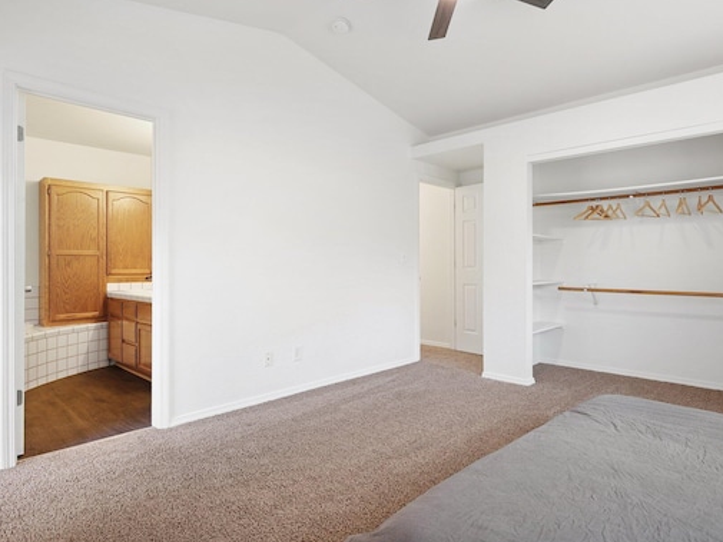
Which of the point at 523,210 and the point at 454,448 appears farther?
the point at 523,210

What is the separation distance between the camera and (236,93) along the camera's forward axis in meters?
3.51

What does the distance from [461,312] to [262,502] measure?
3.93m

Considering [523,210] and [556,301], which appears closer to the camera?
[523,210]

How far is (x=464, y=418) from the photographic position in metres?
3.16

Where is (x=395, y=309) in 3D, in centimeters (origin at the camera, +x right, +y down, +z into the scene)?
(38, 42, 477)

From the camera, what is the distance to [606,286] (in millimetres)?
4357

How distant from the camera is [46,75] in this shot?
8.88ft

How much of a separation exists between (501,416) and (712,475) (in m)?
2.03

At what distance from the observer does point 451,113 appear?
4480 mm

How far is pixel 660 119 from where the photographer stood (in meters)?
3.18

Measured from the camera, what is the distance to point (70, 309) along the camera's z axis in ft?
15.8

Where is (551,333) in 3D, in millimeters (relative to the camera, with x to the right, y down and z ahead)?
(2120, 700, 4798)

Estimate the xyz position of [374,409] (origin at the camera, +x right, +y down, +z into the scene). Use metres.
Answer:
(0.11, 1.06, 3.40)

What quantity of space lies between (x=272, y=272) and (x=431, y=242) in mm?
2868

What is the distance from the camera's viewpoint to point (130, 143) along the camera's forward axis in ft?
16.5

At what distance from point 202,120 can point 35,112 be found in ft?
6.34

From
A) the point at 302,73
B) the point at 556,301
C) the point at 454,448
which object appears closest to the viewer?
the point at 454,448

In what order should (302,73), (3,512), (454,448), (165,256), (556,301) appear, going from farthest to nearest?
1. (556,301)
2. (302,73)
3. (165,256)
4. (454,448)
5. (3,512)

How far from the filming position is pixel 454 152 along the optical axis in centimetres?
463

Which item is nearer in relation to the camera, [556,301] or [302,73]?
[302,73]

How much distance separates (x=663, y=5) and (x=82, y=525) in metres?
4.19

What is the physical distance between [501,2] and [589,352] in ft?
11.2
